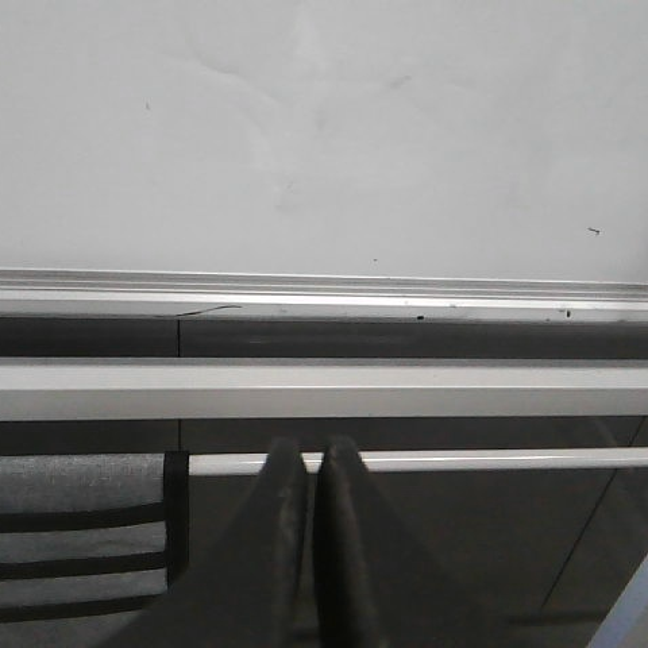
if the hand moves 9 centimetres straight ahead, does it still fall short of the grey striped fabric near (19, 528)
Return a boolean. True
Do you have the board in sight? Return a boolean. True
